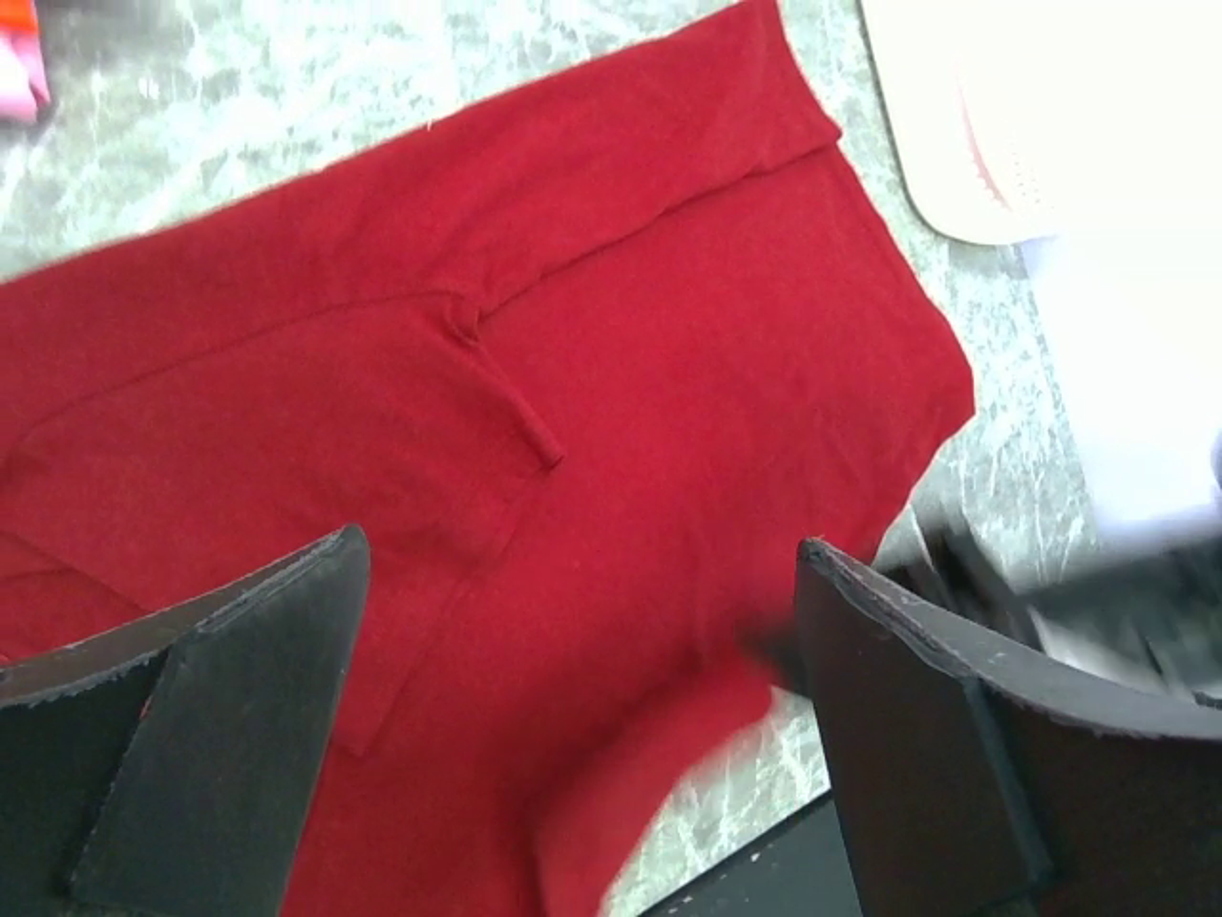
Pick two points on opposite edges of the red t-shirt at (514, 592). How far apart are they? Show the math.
Actual size ≈ 37.6 cm
Opposite edges: (349, 159), (619, 865)
Size in pixels = √((619 − 349)² + (865 − 159)²) = 756 px
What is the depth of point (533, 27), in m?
0.451
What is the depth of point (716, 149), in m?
0.511
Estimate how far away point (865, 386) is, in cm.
56.7
